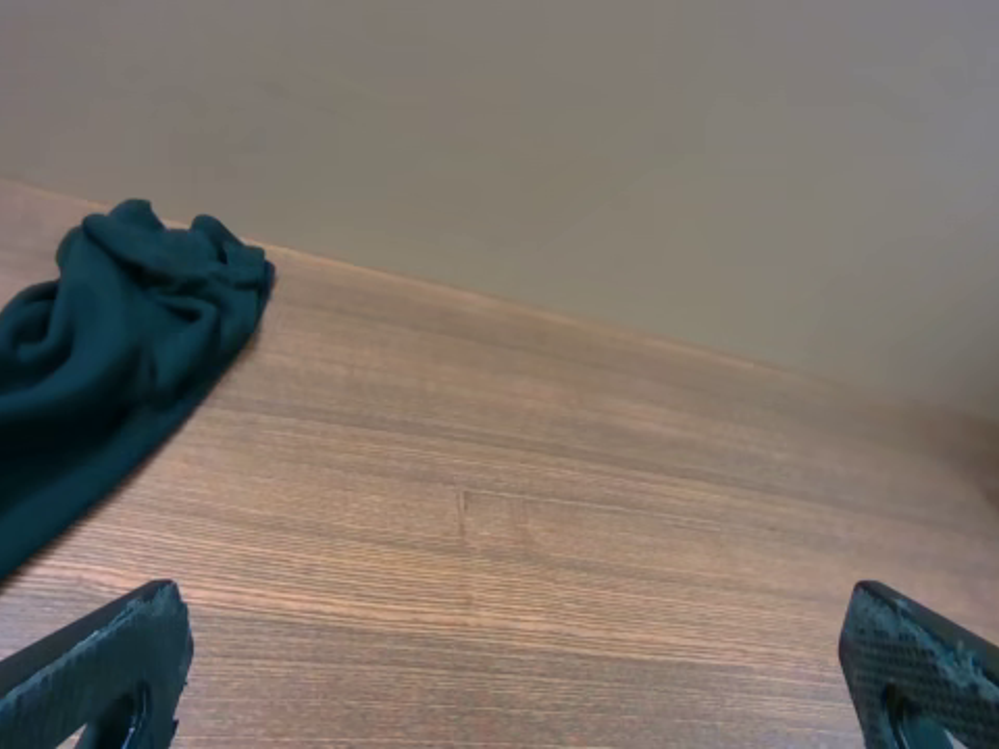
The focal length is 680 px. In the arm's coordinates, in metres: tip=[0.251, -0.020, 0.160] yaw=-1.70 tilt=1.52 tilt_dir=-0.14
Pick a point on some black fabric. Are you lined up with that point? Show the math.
Black fabric: at (13, 412)
Going straight down, the gripper lands: below the picture
Error right in the picture ≈ -0.178 m
Error up in the picture ≈ 0.167 m
Picture right, in the arm's axes = (cos(yaw), sin(yaw)) = (cos(-1.70), sin(-1.70)) = (-0.129, -0.992)
Picture up, in the arm's axes = (-sin(yaw), cos(yaw)) = (0.992, -0.129)
Move = error right × picture right + error up × picture up = -0.178 × (-0.129, -0.992) + 0.167 × (0.992, -0.129) = (0.189, 0.155) m
Goal = tip + move = (0.251, -0.020) + (0.189, 0.155) = (0.440, 0.135) m
Length of the move = √(0.189² + 0.155²) = 0.244 m
Lined up (within 0.02 m)? 0.244 ≥ 0.02, so no
